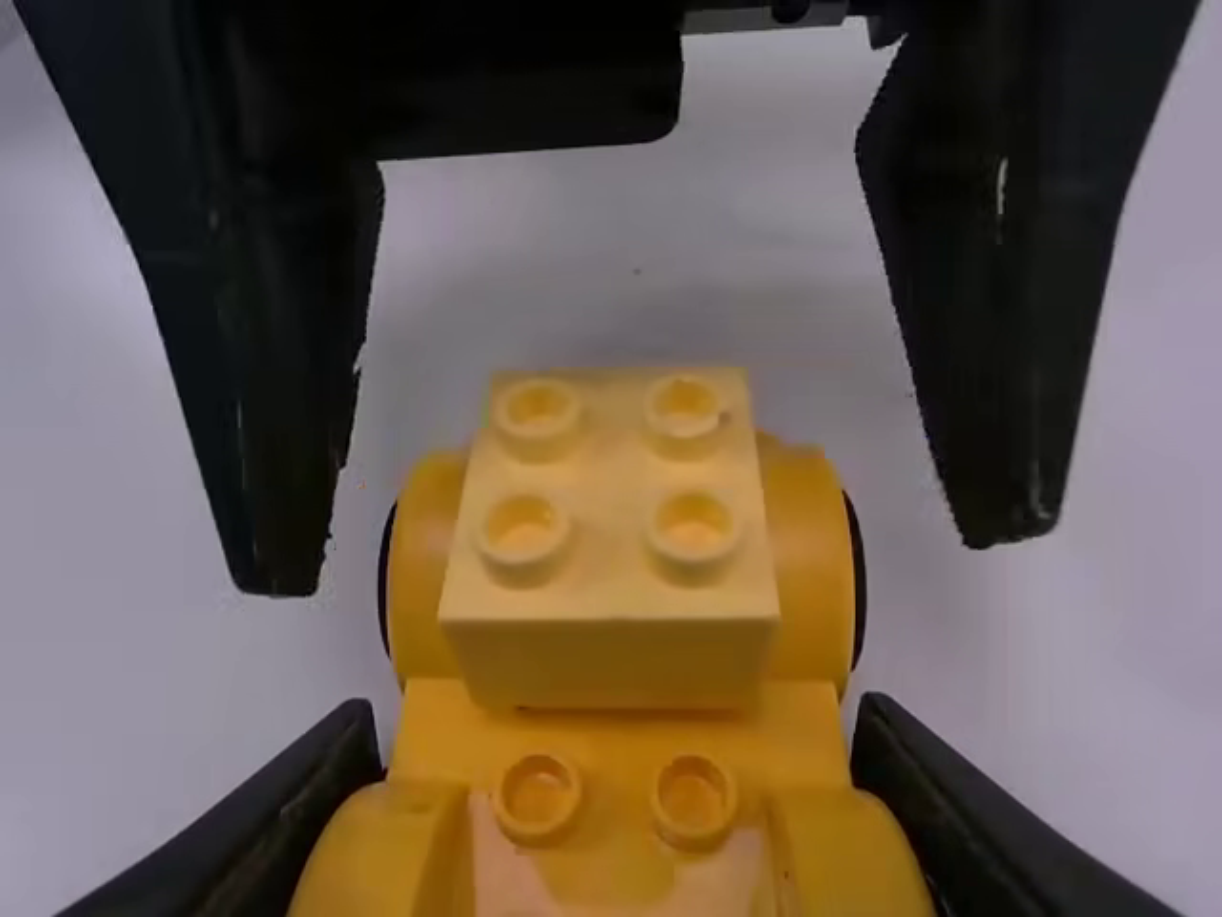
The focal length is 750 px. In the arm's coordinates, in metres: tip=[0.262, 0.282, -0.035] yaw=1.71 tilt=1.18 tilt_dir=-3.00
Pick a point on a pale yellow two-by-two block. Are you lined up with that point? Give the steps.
Pale yellow two-by-two block: pixel (608, 648)
Where the gripper would land if it went straight down: (618, 742)
Offset right in the image ~ -0.001 m
Offset up in the image ~ -0.004 m
Image right, in the arm's axes = (cos(yaw), sin(yaw)) = (cos(1.71), sin(1.71)) = (-0.139, 0.990)
Image up, in the arm's axes = (-sin(yaw), cos(yaw)) = (-0.990, -0.139)
Move = offset right * image right + offset up * image up = -0.001 * (-0.139, 0.990) + (-0.004) * (-0.990, -0.139) = (0.004, 0.000) m
Target = tip + move = (0.262, 0.282) + (0.004, 0.000) = (0.266, 0.282) m
Distance to move = sqrt(0.004**2 + 0.000**2) = 0.004 m
Lined up (within 0.02 m)? 0.004 < 0.02, so yes
